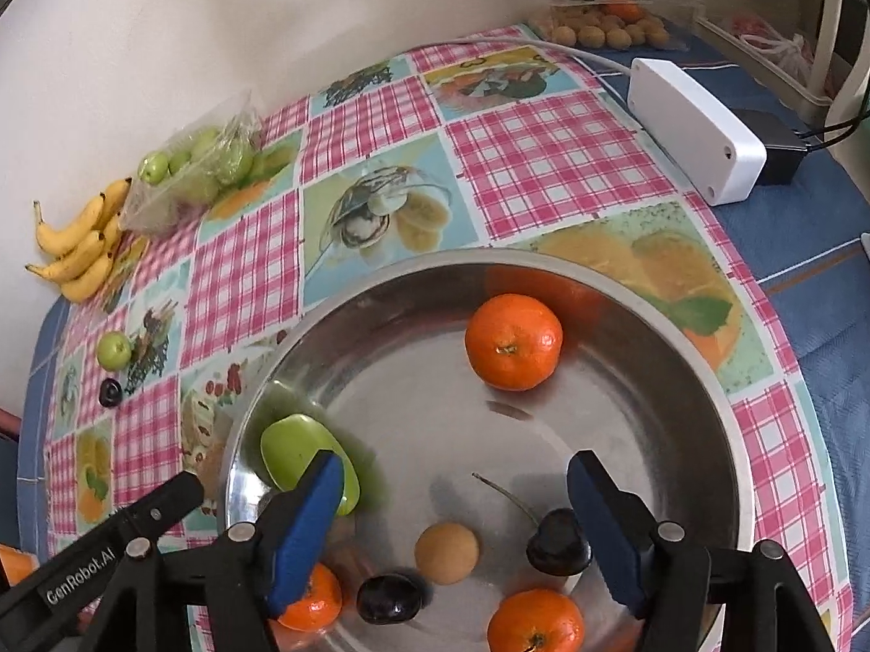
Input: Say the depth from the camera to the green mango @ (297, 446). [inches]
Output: 6.1in
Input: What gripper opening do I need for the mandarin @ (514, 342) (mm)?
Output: 40mm
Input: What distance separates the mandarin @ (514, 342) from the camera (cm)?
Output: 14.4cm
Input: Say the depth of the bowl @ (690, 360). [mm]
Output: 123mm
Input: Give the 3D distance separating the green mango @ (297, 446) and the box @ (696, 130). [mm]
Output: 272mm
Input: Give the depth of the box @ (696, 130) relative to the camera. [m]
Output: 0.159m
